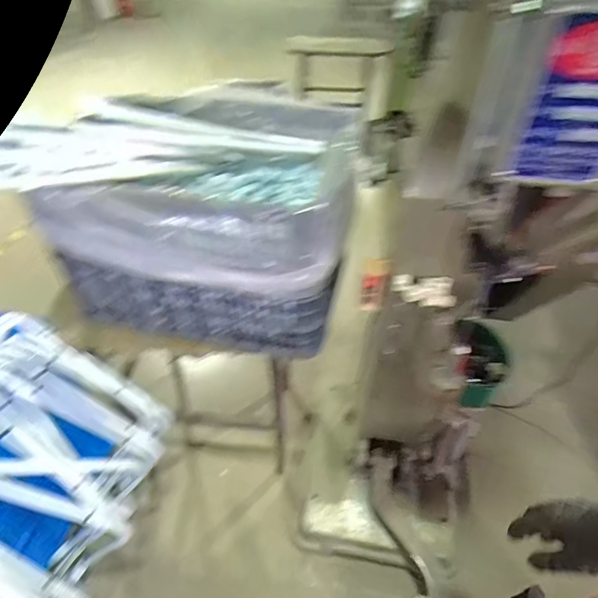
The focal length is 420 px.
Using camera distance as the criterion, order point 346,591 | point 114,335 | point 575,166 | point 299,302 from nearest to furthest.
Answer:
1. point 575,166
2. point 299,302
3. point 114,335
4. point 346,591

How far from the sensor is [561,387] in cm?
164.4

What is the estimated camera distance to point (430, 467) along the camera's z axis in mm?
1232

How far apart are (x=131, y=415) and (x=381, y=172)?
813mm

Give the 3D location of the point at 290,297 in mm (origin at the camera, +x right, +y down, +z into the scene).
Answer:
(-15, -3, 804)

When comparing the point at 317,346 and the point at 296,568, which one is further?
the point at 296,568

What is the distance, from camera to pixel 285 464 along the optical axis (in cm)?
153.7

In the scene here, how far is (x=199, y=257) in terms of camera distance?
75.6 centimetres

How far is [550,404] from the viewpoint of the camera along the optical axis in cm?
167.1

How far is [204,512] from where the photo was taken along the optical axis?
4.548 ft

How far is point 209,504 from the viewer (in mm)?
1403

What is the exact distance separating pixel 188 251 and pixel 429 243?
430 mm

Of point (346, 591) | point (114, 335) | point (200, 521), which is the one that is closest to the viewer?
point (114, 335)

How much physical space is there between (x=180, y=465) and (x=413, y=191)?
50.86 inches

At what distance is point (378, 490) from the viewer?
1.257 m

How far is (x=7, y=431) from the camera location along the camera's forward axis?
854 millimetres

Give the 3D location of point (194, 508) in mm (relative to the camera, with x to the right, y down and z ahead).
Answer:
(-349, 697, 1405)

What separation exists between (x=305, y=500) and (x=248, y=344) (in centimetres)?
66.4

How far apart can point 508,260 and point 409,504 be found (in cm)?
105.7

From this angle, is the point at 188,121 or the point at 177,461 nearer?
the point at 188,121

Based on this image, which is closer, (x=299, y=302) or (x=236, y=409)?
(x=299, y=302)

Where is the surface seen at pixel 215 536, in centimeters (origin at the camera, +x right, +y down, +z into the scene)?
(-26.0, 74.0, 131.6)

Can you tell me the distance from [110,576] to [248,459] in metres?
0.547
